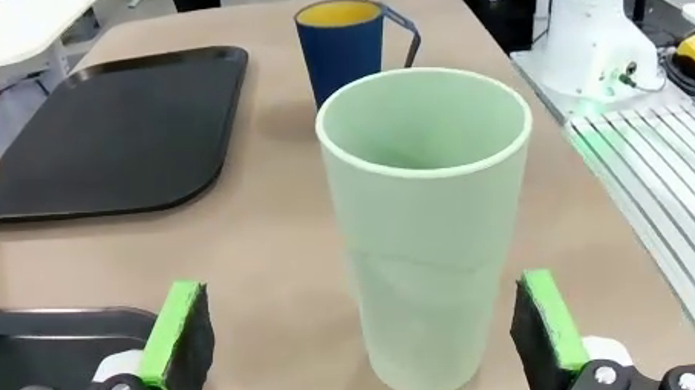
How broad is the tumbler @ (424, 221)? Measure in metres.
0.074
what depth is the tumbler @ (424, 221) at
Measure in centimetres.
20.2
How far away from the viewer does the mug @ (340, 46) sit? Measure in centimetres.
45.3
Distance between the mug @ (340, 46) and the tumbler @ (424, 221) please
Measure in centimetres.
27.5
